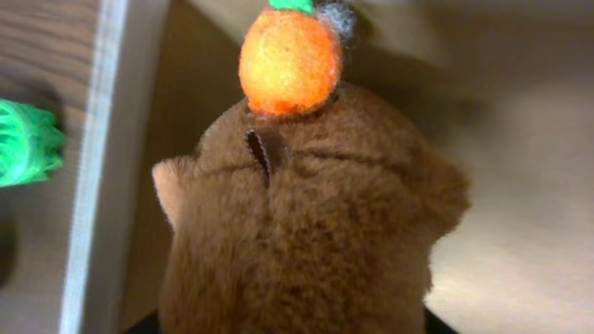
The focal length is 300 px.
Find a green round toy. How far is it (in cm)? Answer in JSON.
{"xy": [32, 139], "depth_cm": 16.8}
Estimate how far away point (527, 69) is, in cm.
13.6
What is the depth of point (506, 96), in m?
0.138
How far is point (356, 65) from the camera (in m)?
0.151
